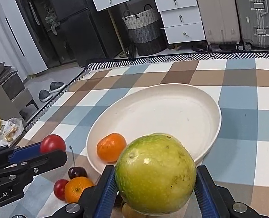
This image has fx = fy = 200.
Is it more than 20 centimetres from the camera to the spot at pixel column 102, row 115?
yes
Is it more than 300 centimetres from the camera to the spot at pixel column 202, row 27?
no
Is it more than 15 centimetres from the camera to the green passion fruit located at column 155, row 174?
no
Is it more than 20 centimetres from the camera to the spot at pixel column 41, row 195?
yes
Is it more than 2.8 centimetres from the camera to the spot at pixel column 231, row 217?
yes
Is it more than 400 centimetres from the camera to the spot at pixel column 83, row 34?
no
